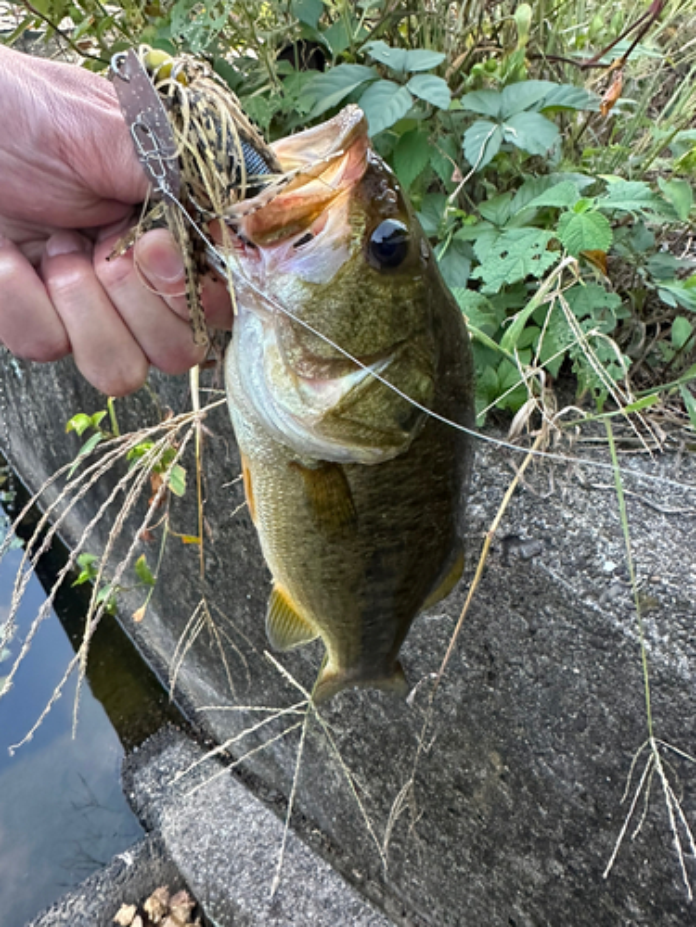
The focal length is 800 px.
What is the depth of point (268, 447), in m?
0.29
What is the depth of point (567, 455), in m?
0.40
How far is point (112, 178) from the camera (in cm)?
29.5
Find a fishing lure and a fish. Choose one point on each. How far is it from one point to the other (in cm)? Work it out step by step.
Fishing lure: at (192, 156), depth ~ 24.8 cm
Fish: at (348, 406), depth ~ 27.2 cm
Gap across the image ~ 9.0 cm
Depth gap = 27.2 - 24.8 = 2.4 cm
Straight-line distance = sqrt(gap across the image**2 + depth gap**2) = sqrt(9.0**2 + 2.4**2) = 9.3 cm
